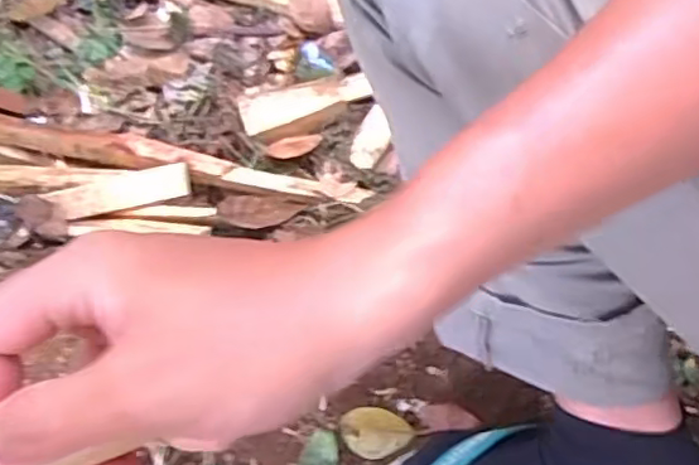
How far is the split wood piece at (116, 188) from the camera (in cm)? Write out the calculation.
Edges: (42, 199), (188, 169)
Real size ≈ 18.1 cm
Apparent size = √((188 − 42)² + (199 − 169)²) = 149 px
Focal length ≈ 730 px
Distance = focal length × real size ÷ apparent size = 730 × 18.1 ÷ 149 = 88.7 cm
